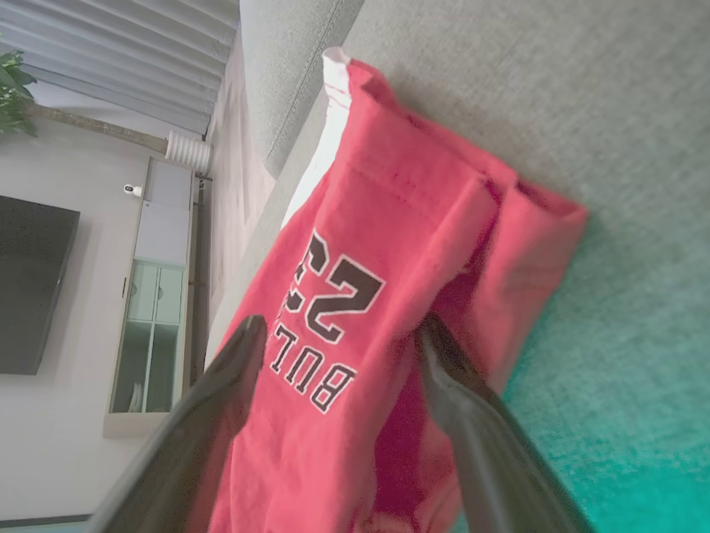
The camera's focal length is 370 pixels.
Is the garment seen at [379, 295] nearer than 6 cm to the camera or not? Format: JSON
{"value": false}
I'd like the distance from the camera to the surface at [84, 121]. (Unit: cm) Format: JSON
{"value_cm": 291.2}
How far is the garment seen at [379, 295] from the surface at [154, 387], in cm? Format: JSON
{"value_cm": 219.9}
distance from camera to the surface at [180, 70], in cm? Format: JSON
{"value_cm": 334.4}
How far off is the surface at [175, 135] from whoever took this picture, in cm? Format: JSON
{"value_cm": 315.4}
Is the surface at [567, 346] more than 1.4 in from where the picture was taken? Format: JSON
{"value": true}
